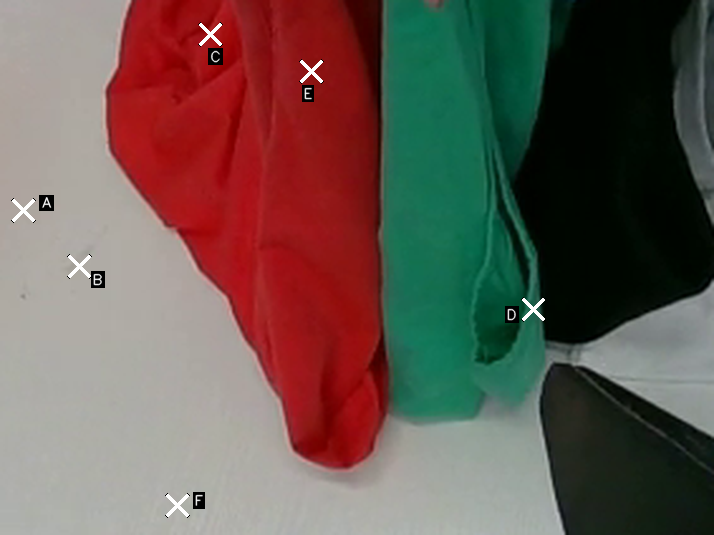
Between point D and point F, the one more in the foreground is point D.
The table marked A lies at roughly 64.9 centimeters from the camera.
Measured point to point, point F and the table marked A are 23.6 centimeters apart.
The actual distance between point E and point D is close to 14.8 centimeters.
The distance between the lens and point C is 58.3 centimeters.
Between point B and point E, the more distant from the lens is point B.
